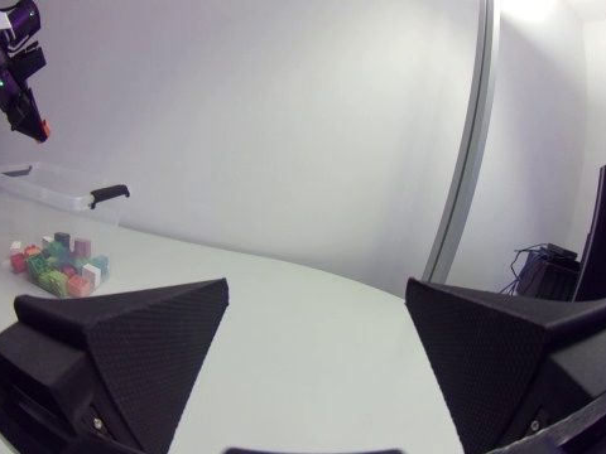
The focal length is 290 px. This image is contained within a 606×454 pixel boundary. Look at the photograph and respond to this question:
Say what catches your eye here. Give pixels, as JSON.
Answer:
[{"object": "container", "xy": [54, 189]}]

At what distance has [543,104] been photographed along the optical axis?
92.0 cm

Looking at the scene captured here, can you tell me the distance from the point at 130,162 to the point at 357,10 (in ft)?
2.685

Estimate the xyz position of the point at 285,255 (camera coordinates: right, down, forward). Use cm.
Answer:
(-5.1, 8.5, 85.5)

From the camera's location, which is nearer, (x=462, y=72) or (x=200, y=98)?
(x=200, y=98)

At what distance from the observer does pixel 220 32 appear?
2.121 ft

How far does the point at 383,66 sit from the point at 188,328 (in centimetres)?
90.6

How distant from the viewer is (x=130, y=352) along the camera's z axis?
0.167ft

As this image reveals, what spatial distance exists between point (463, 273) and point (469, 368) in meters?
1.156

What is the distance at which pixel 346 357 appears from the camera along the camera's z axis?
0.432 metres

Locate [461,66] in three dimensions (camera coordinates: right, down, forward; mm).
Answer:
(569, -582, 806)

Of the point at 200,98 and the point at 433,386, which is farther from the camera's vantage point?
the point at 200,98

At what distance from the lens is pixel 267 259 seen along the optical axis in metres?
0.807

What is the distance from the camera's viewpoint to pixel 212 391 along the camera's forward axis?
29.5cm

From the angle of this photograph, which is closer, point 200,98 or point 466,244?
point 200,98

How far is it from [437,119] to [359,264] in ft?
1.827

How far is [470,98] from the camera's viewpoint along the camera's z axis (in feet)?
2.039

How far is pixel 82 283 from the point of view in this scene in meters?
0.352
